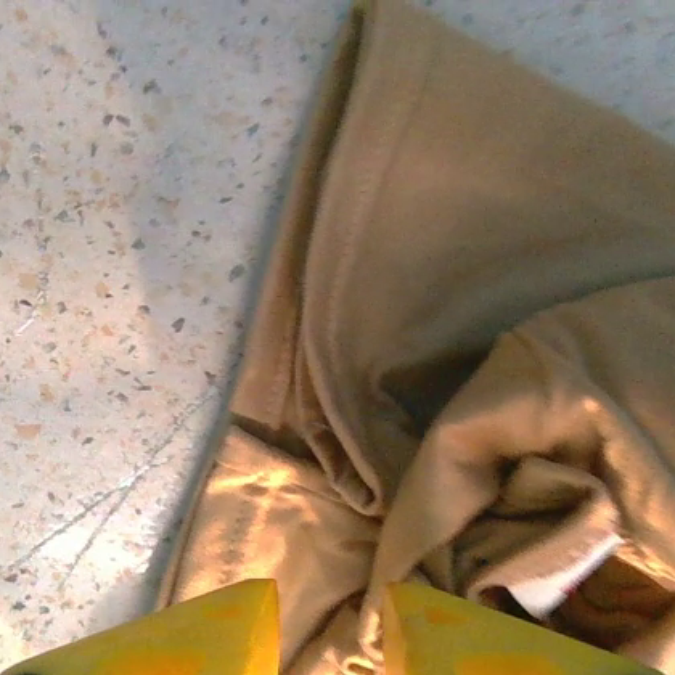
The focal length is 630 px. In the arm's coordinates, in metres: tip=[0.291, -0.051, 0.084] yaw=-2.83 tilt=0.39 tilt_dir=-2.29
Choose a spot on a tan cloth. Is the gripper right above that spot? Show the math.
Tan cloth: pixel (544, 336)
Where the gripper would land: (240, 454)
Offset right in the image: about 0.060 m
Offset up in the image: about 0.031 m
Image right, in the arm's axes = (cos(yaw), sin(yaw)) = (cos(-2.83), sin(-2.83)) = (-0.952, -0.307)
Image up, in the arm's axes = (-sin(yaw), cos(yaw)) = (0.307, -0.952)
Move = offset right * image right + offset up * image up = 0.060 * (-0.952, -0.307) + 0.031 * (0.307, -0.952) = (-0.048, -0.048) m
New position = tip + move = (0.291, -0.051) + (-0.048, -0.048) = (0.243, -0.099) m
Length of the move = sqrt((-0.048)^2 + (-0.048)^2) = 0.068 m
Lined up (within 0.02 m)? 0.068 >= 0.02, so no
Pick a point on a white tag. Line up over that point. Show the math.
White tag: pixel (544, 593)
Where the gripper would land: (240, 454)
Offset right in the image: about 0.054 m
Offset up in the image: about -0.021 m
Image right, in the arm's axes = (cos(yaw), sin(yaw)) = (cos(-2.83), sin(-2.83)) = (-0.952, -0.307)
Image up, in the arm's axes = (-sin(yaw), cos(yaw)) = (0.307, -0.952)
Move = offset right * image right + offset up * image up = 0.054 * (-0.952, -0.307) + (-0.021) * (0.307, -0.952) = (-0.058, 0.003) m
New position = tip + move = (0.291, -0.051) + (-0.058, 0.003) = (0.233, -0.048) m
Length of the move = sqrt((-0.058)^2 + 0.003^2) = 0.058 m
Already lined up (within 0.02 m)? 0.058 >= 0.02, so no
